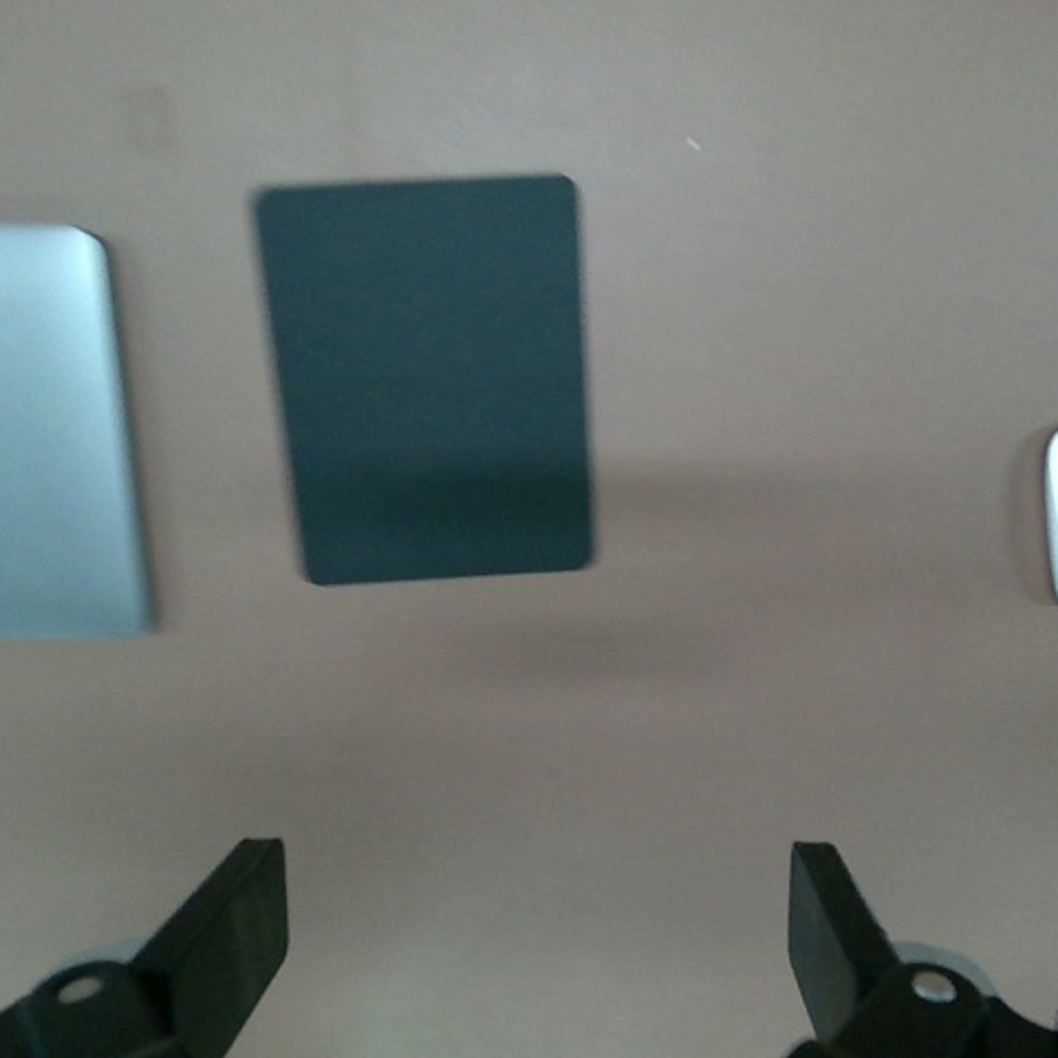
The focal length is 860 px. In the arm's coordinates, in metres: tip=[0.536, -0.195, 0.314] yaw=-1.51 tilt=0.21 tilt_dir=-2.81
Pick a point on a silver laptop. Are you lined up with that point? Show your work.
Silver laptop: pixel (9, 519)
Where the gripper would land: (540, 487)
Gap right in the picture ≈ -0.279 m
Gap up in the picture ≈ -0.004 m
Picture right, in the arm's axes = (cos(yaw), sin(yaw)) = (cos(-1.51), sin(-1.51)) = (0.061, -0.998)
Picture up, in the arm's axes = (-sin(yaw), cos(yaw)) = (0.998, 0.061)
Move = gap right · picture right + gap up · picture up = -0.279 · (0.061, -0.998) + (-0.004) · (0.998, 0.061) = (-0.021, 0.278) m
New position = tip + move = (0.536, -0.195) + (-0.021, 0.278) = (0.515, 0.083) m
Distance to move = √((-0.021)² + 0.278²) = 0.279 m
Lined up (within 0.02 m)? 0.279 ≥ 0.02, so no
